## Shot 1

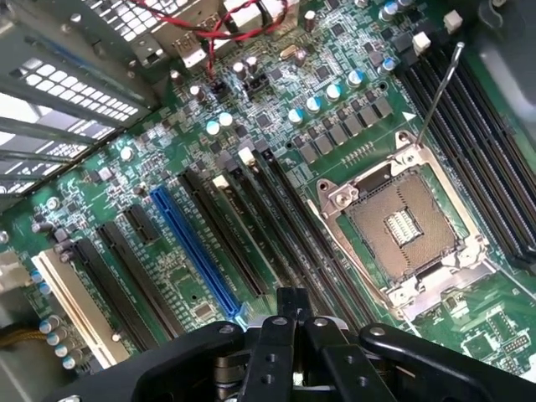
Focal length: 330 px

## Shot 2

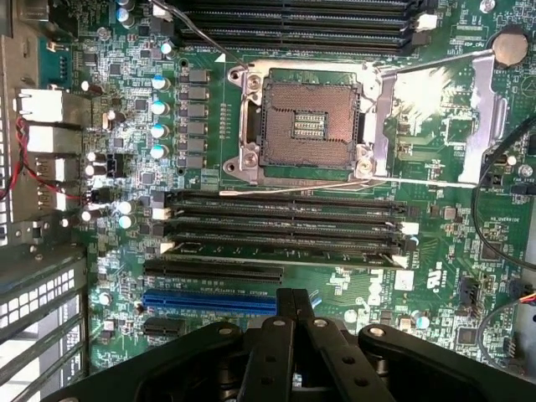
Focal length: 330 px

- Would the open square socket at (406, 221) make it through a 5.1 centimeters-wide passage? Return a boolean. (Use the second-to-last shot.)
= False
